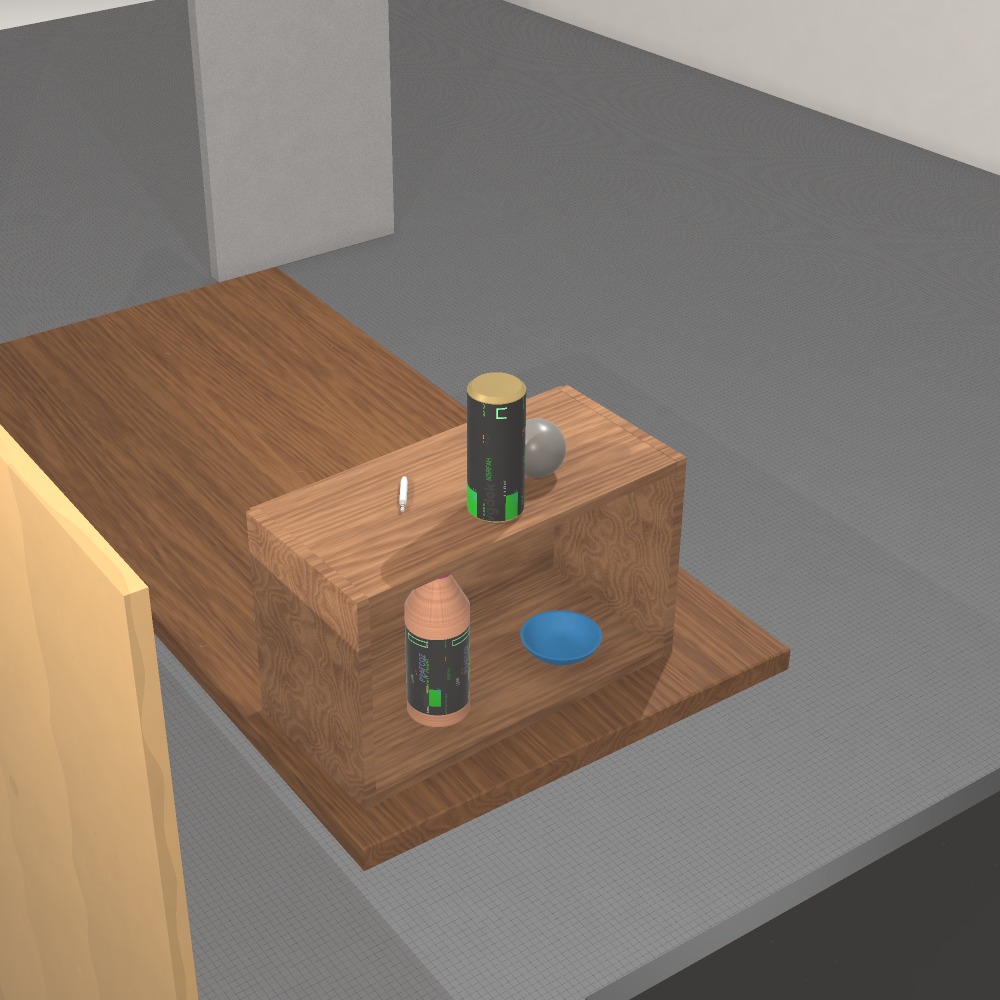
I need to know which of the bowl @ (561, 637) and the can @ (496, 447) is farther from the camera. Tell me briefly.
The bowl, I'd say.
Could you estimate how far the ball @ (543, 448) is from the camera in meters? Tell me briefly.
1.70 meters or so.
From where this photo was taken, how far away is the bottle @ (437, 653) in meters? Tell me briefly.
About 1.72 meters from the camera.
